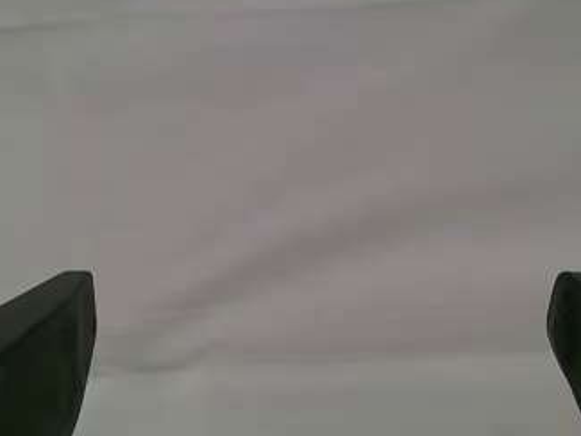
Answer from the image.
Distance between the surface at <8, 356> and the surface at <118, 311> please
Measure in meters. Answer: Measured point to point, the surface at <8, 356> and the surface at <118, 311> are 0.255 m apart.
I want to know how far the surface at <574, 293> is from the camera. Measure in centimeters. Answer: From the lens, the surface at <574, 293> is about 10.1 cm away.
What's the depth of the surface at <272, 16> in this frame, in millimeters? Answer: Measured from the camera, the surface at <272, 16> is 360 mm away.
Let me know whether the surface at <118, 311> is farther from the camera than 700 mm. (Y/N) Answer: N
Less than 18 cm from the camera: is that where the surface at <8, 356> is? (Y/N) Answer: Y
